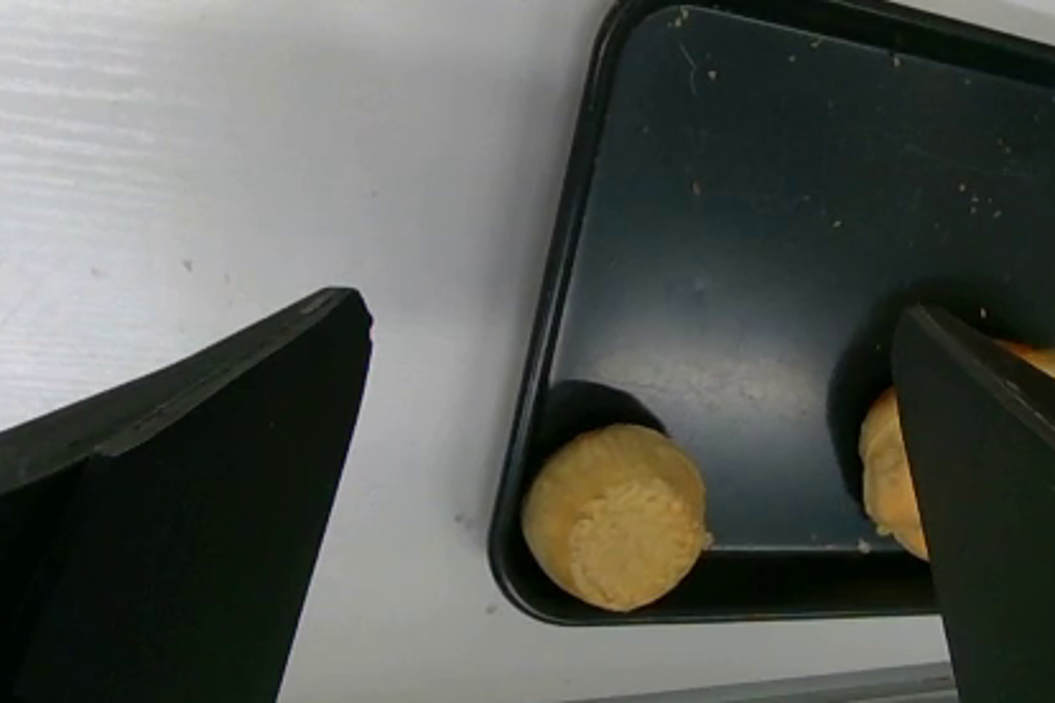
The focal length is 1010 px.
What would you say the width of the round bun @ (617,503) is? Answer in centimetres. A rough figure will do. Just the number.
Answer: 6
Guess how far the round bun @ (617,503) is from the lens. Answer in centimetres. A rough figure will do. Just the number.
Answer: 34
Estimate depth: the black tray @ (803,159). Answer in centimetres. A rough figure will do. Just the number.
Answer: 37
